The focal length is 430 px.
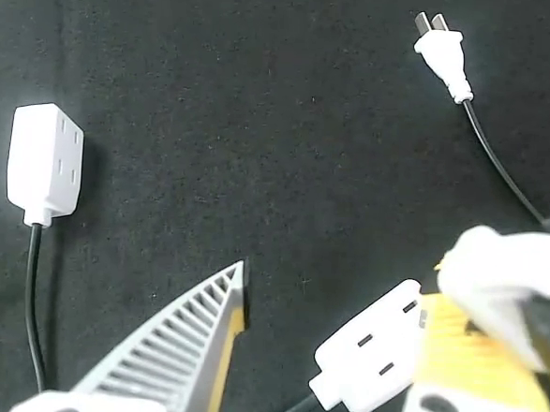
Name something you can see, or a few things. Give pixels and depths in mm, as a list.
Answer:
- loose plug [443,55]: 238 mm
- white socket [368,359]: 162 mm

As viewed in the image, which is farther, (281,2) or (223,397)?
(281,2)

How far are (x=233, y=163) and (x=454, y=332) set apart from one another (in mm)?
153

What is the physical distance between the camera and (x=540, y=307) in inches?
2.86

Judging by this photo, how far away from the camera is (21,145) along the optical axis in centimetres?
20.4

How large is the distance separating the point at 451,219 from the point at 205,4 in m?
0.202

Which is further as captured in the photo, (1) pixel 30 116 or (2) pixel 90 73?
(2) pixel 90 73

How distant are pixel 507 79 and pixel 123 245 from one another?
0.225 m

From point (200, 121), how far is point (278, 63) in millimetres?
59

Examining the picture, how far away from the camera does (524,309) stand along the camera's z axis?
0.076 meters

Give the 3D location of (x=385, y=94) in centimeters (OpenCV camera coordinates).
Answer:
(6.2, -6.3, 23.9)

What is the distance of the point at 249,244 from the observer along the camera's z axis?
0.678 feet

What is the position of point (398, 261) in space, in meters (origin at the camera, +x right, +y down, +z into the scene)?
(0.057, 0.026, 0.199)

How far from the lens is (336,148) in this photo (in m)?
0.226

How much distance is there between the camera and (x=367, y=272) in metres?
0.198

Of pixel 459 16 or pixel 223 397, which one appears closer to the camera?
pixel 223 397

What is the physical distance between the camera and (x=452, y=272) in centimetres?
8.2

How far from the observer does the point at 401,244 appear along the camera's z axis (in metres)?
0.202
